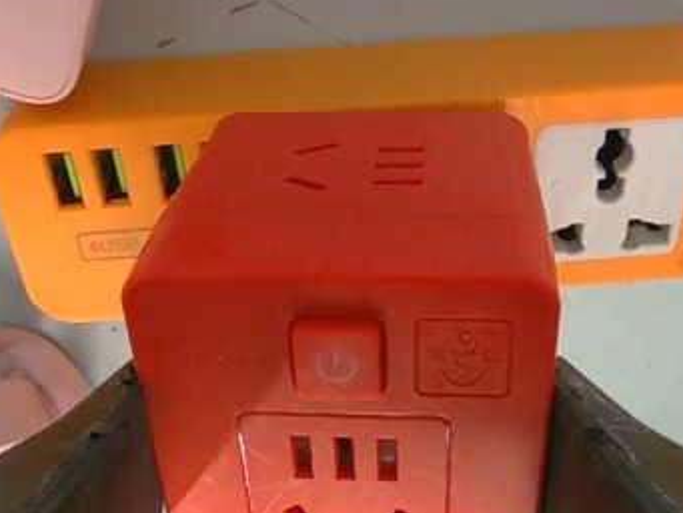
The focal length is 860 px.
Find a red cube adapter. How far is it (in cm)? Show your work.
Position in the image: (341, 291)
Edges: (133, 346), (553, 346)
Span in the image = 553 − 133 = 420 px
Actual span ≈ 5.7 cm
Depth = focal length × actual span / span in the image = 860 × 5.7 / 420 = 11.7 cm
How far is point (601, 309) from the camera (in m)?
0.240
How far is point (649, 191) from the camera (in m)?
0.184
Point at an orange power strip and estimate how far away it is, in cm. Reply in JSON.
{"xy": [95, 153], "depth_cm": 17.1}
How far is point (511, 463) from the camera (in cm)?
12.4
